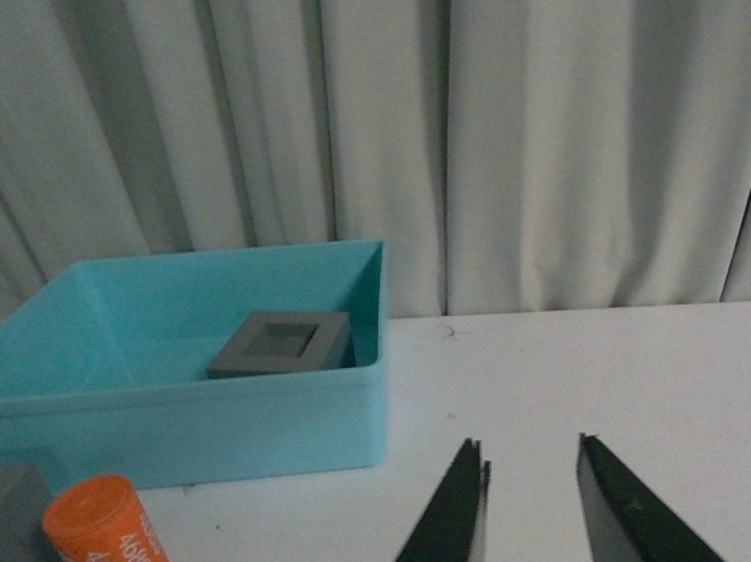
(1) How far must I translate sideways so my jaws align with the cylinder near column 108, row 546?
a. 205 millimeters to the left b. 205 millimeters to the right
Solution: a. 205 millimeters to the left
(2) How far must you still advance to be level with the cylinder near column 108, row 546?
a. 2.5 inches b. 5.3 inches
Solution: b. 5.3 inches
